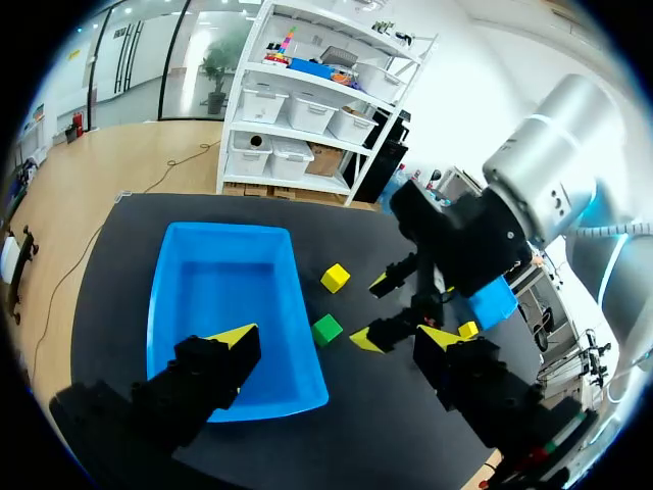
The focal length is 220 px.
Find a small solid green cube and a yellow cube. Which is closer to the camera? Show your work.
Small solid green cube: at (324, 329), depth ≈ 26.8 cm
Yellow cube: at (337, 276), depth ≈ 33.0 cm
Depths: 26.8 < 33.0
Closer: small solid green cube
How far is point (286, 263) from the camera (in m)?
0.27
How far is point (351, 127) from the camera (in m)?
1.36
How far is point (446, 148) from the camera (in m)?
2.26
